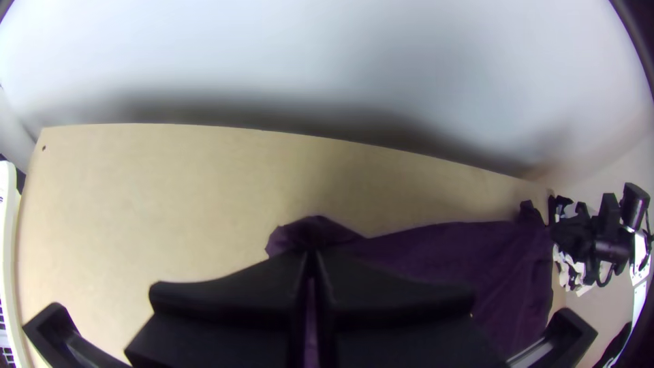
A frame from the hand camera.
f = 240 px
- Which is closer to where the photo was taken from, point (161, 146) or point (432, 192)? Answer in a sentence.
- When point (161, 146) and point (432, 192) are compared by distance to the camera, the closer is point (161, 146).
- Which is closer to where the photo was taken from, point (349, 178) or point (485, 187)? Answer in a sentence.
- When point (349, 178) and point (485, 187) are compared by distance to the camera, the closer is point (349, 178).
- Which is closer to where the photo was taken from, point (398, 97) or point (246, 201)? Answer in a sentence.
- When point (398, 97) and point (246, 201) are compared by distance to the camera, the closer is point (246, 201).
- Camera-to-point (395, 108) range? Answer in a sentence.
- The z-distance from the camera to point (395, 108) is 34 cm.
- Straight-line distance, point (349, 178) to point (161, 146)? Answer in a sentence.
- A straight line from point (349, 178) to point (161, 146) would be 17 cm long.
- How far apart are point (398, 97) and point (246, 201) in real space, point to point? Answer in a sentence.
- In the real scene, point (398, 97) and point (246, 201) are separated by 27 cm, point to point.
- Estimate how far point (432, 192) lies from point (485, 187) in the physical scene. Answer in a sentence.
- The actual distance between point (485, 187) and point (432, 192) is close to 14 cm.
